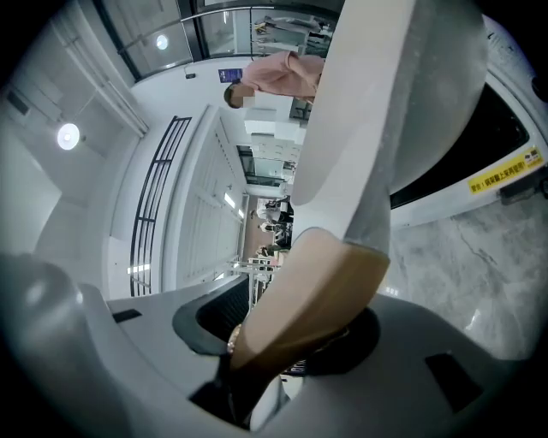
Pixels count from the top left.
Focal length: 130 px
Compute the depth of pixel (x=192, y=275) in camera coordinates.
The depth is 2251 millimeters.
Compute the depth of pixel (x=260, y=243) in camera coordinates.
The depth is 4327 millimeters.
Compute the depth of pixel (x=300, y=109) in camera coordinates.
The depth is 2018 millimeters.
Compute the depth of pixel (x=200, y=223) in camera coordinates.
The depth is 2606 millimeters.
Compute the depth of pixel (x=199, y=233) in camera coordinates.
The depth is 2547 millimeters.
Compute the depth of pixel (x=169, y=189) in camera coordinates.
The depth is 1715 millimeters.
